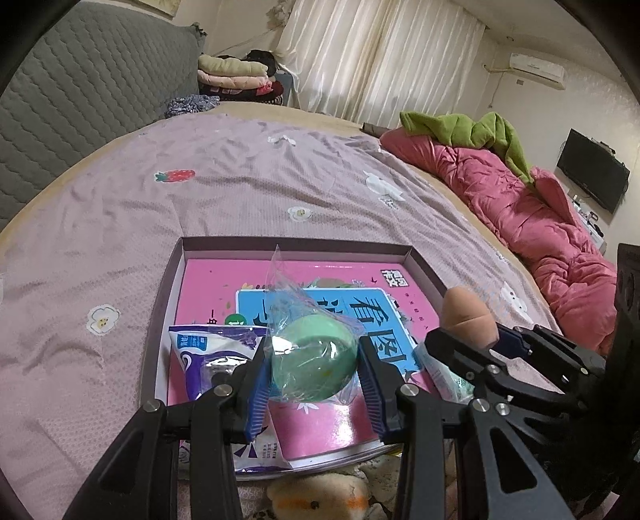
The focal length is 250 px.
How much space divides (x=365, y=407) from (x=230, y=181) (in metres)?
0.375

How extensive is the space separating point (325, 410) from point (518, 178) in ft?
3.421

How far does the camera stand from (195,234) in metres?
0.275

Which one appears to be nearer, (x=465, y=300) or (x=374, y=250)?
(x=465, y=300)

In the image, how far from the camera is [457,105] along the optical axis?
2096 millimetres

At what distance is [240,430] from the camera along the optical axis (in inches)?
2.44

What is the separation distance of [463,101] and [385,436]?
11.469 feet

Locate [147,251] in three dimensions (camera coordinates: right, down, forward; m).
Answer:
(-0.193, -0.032, 0.230)

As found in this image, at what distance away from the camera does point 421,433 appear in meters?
0.055

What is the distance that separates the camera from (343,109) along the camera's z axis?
2140mm

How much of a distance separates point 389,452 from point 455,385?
0.091 m

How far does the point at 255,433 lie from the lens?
0.070 m

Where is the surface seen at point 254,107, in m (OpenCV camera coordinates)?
(-0.348, -0.946, 1.074)

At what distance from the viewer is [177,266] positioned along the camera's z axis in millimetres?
216

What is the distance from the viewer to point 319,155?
56.6cm

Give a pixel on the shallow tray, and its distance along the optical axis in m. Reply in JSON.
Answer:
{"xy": [294, 241], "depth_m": 0.275}

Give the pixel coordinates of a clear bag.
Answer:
(314,366)

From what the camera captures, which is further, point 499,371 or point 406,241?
point 406,241

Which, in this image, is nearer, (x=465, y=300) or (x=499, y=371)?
(x=499, y=371)
